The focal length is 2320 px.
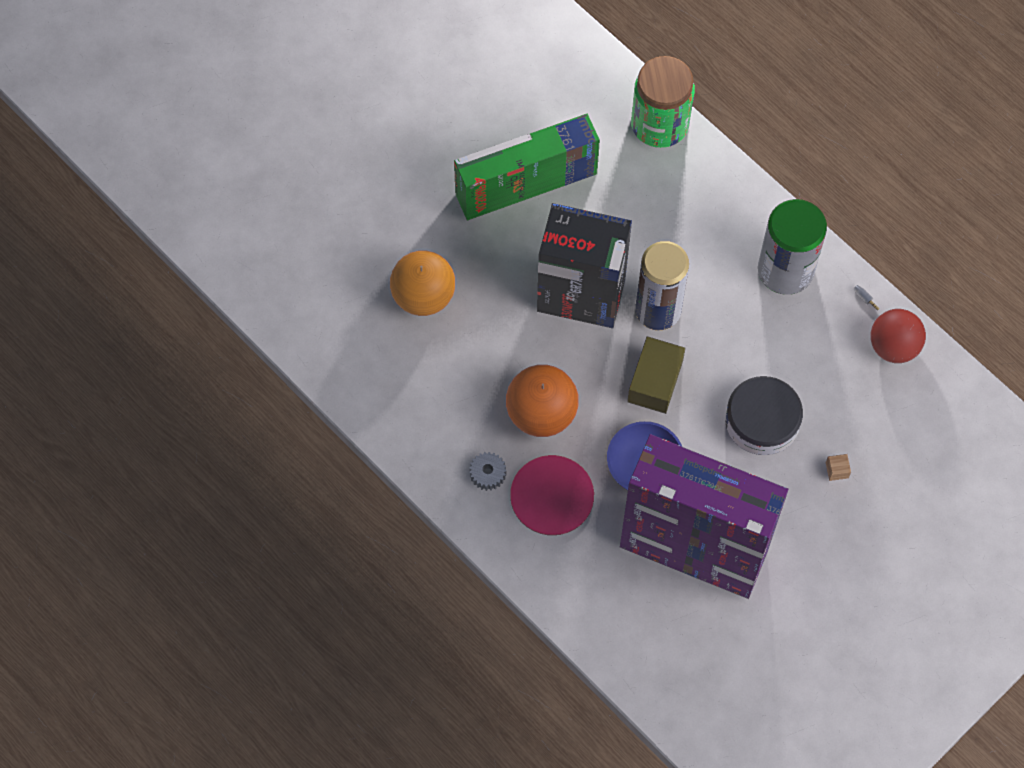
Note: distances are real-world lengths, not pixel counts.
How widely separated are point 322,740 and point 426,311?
835mm

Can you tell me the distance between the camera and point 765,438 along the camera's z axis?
2581mm

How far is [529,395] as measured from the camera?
2.559 m

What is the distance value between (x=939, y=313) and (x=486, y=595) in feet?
2.634

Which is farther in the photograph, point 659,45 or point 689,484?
point 659,45

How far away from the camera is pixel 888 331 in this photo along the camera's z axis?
260.5 cm

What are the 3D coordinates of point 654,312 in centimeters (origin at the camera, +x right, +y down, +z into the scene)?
(16.1, -8.1, 261.9)

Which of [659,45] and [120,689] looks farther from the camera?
[659,45]

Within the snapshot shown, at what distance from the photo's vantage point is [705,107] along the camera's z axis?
3.592 metres

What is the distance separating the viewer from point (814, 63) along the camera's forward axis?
142.58 inches

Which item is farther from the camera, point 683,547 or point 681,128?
point 681,128

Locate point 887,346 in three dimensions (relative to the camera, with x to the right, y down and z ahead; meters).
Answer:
(0.422, -0.042, 2.608)

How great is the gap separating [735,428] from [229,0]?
2.703ft

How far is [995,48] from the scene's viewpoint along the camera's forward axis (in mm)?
3632

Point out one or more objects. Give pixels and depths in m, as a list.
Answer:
- can [763, 415]: 2.591 m

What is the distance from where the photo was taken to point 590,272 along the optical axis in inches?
100.14

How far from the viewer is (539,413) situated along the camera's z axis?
2557 millimetres

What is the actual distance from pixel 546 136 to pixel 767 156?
96.5 cm
